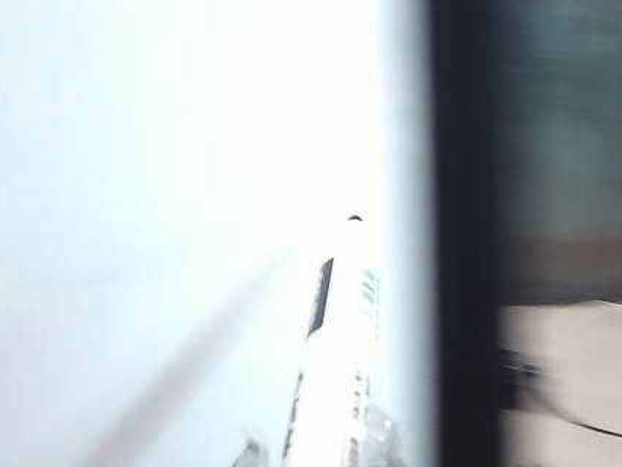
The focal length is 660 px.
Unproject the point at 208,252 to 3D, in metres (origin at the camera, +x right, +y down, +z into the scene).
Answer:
(-0.033, 0.006, 0.224)

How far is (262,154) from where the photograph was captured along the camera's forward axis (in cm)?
21.6

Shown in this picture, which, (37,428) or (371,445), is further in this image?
(37,428)

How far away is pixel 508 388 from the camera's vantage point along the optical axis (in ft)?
0.770

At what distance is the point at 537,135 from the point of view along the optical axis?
89.32 inches

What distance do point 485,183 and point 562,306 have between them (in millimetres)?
2453

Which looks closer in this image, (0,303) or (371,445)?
(371,445)

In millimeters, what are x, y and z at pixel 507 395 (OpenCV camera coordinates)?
(69, 57, 234)

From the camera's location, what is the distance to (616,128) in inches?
89.99

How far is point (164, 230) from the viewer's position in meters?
0.222

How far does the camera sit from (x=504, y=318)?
0.736 feet

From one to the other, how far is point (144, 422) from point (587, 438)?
1734mm

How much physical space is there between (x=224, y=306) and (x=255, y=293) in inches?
0.44

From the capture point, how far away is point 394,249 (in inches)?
8.84

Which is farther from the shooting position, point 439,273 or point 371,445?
point 439,273

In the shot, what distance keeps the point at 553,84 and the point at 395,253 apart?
2221mm

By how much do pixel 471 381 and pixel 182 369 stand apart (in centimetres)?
9.9

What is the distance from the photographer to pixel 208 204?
22.0cm

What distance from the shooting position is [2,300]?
225 mm

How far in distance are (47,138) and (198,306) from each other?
2.78 inches

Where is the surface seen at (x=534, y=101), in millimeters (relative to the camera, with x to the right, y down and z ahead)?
(778, -458, 2237)
